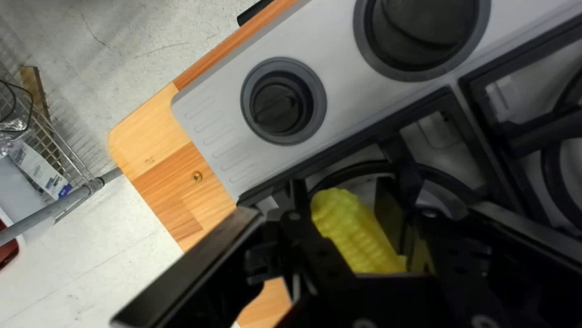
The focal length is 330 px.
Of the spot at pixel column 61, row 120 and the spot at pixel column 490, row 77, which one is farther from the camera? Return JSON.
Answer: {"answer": "spot at pixel column 61, row 120"}
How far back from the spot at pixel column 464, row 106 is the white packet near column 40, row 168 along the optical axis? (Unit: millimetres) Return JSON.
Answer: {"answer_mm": 727}
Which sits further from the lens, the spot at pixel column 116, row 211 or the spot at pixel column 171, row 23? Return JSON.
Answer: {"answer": "spot at pixel column 116, row 211"}
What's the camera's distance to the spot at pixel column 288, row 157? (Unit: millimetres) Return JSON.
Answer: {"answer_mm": 200}
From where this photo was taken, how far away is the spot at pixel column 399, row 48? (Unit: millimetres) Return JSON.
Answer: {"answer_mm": 154}
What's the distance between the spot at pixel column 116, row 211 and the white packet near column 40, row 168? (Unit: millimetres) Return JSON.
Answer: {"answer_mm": 238}
